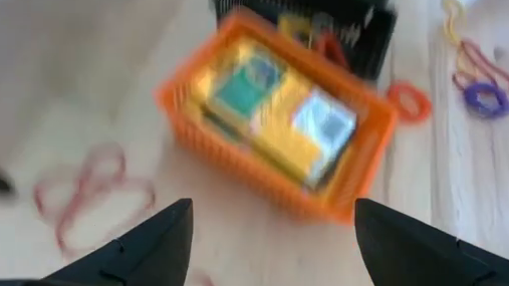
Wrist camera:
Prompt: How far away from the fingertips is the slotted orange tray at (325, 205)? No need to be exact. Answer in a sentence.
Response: Distance from the claw tips to the slotted orange tray at (325, 205) is estimated at 13 centimetres.

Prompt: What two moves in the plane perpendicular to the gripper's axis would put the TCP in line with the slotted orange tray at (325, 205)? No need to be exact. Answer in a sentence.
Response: To center the slotted orange tray at (325, 205) on the tool axis, the gripper moves 5 centimetres right and 6 centimetres down.

